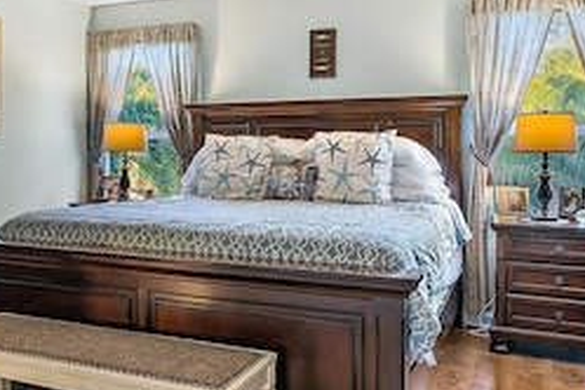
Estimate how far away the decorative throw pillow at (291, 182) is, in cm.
391.0
